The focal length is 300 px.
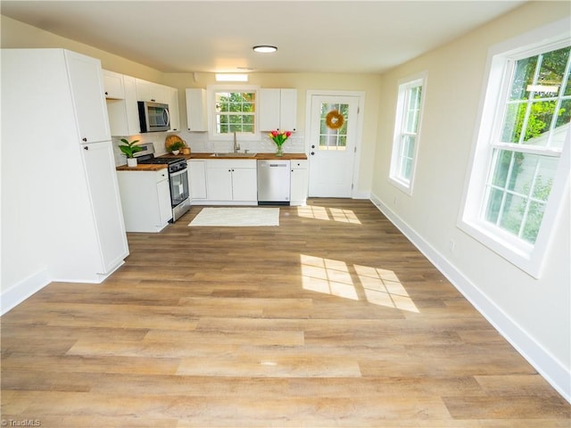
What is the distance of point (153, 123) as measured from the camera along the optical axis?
4.45 m

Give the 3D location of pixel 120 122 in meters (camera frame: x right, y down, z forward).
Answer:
(-2.12, -1.18, 3.88)

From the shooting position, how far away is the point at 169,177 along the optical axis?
14.7 feet

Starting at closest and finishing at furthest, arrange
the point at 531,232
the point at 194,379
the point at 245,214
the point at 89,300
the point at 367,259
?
the point at 194,379 → the point at 531,232 → the point at 89,300 → the point at 367,259 → the point at 245,214

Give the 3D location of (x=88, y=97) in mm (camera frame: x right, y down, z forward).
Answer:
(-1731, -1024, 2654)

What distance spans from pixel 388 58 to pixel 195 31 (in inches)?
103

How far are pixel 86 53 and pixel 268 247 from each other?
311cm

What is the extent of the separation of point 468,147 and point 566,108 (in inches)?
33.7

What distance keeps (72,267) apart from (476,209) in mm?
3897

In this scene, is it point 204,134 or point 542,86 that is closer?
point 542,86

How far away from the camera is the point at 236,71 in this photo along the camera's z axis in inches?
214

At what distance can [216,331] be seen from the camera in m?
2.29

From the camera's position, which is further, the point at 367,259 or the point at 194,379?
the point at 367,259

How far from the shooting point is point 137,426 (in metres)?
1.56

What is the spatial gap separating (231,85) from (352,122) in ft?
7.92

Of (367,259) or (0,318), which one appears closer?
(0,318)

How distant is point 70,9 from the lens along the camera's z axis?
91.7 inches

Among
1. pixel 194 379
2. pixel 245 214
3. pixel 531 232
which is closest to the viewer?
pixel 194 379

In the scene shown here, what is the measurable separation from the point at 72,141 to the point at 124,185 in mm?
1610

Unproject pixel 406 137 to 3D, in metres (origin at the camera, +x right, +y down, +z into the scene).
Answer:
(1.87, -1.18, 4.66)

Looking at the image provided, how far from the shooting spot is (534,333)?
2012mm

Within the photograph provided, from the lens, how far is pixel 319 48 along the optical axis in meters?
3.60

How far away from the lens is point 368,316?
8.12 ft
